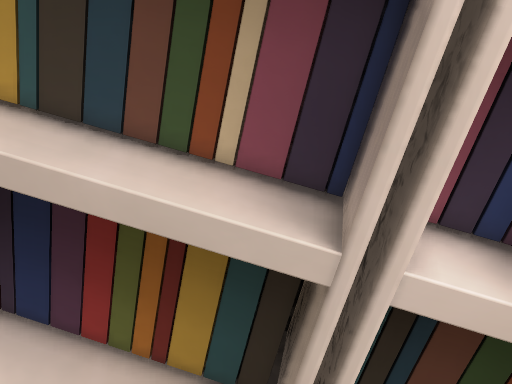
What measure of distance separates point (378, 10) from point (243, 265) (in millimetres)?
405

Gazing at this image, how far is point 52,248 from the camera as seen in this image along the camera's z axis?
74.3 cm

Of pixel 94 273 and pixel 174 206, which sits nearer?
pixel 174 206

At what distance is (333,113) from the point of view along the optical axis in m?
0.56

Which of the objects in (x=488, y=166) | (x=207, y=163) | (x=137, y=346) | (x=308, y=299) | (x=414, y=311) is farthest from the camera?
(x=137, y=346)

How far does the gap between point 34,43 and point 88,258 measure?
347 mm

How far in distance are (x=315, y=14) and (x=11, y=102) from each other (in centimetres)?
46.1

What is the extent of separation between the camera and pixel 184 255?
2.286 feet

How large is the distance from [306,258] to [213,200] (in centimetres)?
13.2

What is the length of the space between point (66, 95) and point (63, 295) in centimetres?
37.0

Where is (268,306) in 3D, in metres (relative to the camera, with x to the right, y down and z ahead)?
(0.020, 0.185, 0.701)

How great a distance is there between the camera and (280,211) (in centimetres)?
54.2

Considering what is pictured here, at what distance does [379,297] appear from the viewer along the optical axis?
0.49 metres

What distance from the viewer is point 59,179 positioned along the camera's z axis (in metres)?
0.52

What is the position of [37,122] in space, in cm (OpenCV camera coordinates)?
(-31.5, -10.0, 62.4)

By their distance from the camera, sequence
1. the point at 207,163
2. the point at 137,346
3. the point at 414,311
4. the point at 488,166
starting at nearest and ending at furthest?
1. the point at 414,311
2. the point at 488,166
3. the point at 207,163
4. the point at 137,346

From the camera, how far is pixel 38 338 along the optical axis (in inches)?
31.51

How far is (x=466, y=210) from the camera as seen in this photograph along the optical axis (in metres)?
0.57

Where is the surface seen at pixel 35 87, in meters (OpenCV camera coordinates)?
(-0.320, -0.152, 0.628)

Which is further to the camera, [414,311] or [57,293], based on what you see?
[57,293]

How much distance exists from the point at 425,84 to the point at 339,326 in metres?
0.38

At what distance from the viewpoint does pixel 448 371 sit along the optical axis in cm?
68.2

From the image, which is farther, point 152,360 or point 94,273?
point 152,360
